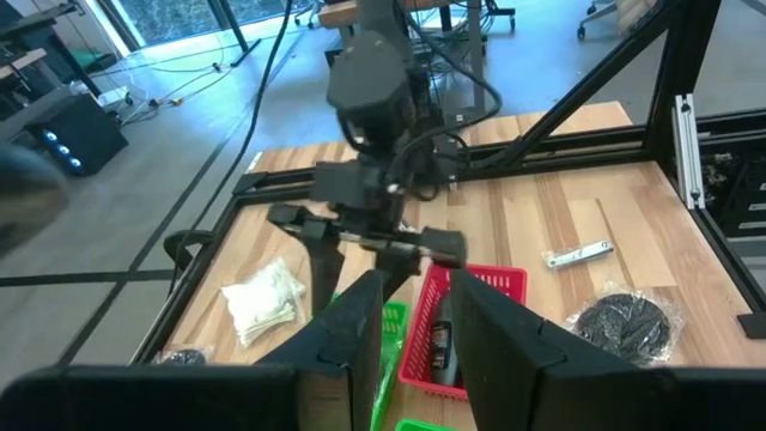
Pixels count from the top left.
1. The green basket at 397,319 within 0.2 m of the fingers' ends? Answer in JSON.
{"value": false}
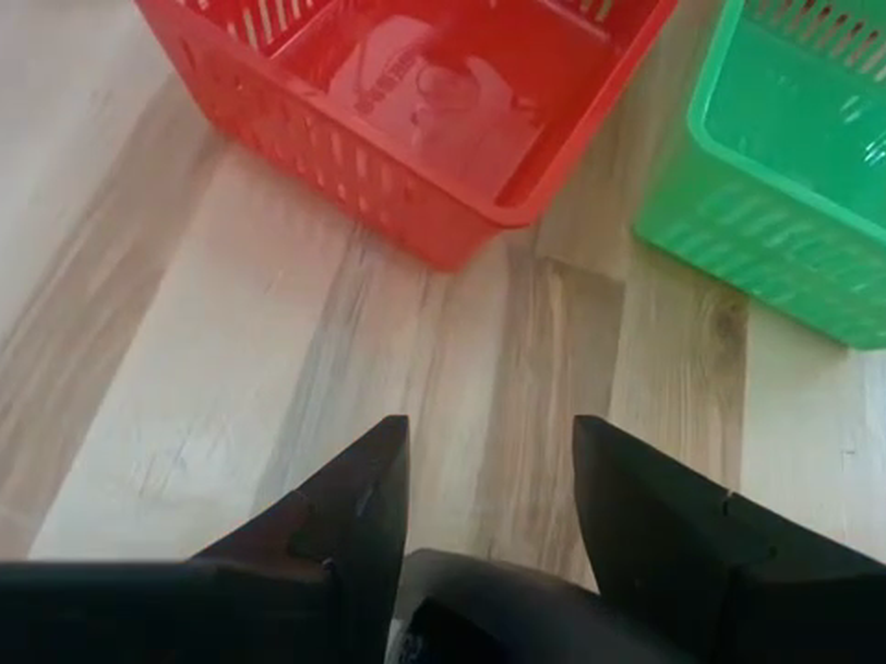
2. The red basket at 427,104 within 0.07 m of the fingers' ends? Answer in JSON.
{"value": false}
